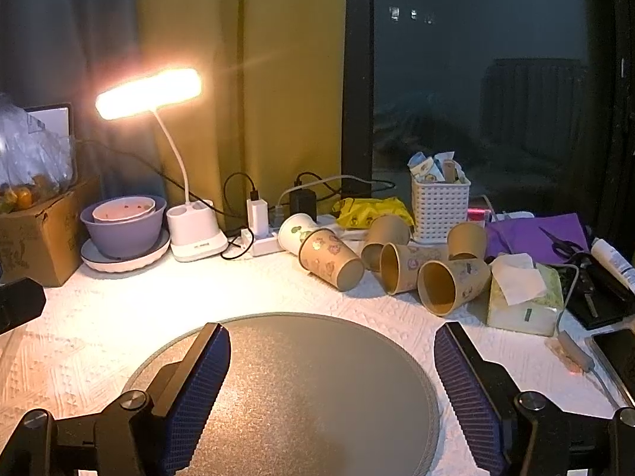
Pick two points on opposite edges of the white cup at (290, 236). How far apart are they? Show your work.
Actual size ≈ 7.1 cm
Endpoints: (282, 249), (307, 214)
Apparent size = √((307 - 282)² + (249 - 214)²) = 43 px
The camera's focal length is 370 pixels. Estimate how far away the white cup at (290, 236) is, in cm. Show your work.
Distance = focal length × actual size / apparent size = 370 × 7.1 / 43 = 61.1 cm
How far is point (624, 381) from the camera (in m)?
0.277
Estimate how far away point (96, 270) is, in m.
0.534
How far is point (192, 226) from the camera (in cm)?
62.7
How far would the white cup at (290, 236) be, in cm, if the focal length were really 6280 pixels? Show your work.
Distance = focal length × actual size / apparent size = 6280 × 7.1 / 43 = 1036.9 cm
